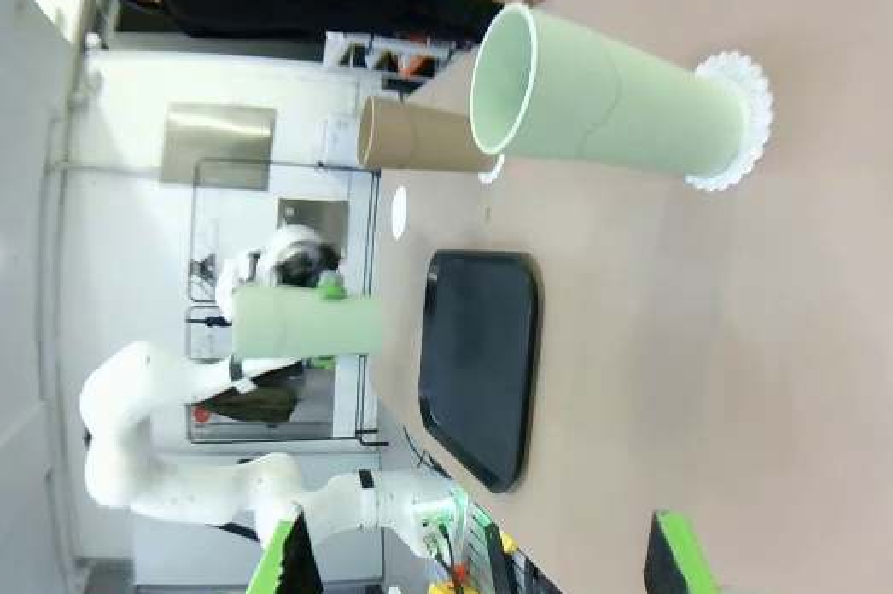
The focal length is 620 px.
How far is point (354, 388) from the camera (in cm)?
462.1
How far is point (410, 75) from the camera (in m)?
3.513
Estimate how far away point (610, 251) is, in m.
0.500
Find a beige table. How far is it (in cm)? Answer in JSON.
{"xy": [772, 374], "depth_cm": 33.8}
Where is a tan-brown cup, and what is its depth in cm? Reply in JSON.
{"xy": [414, 133], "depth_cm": 65.2}
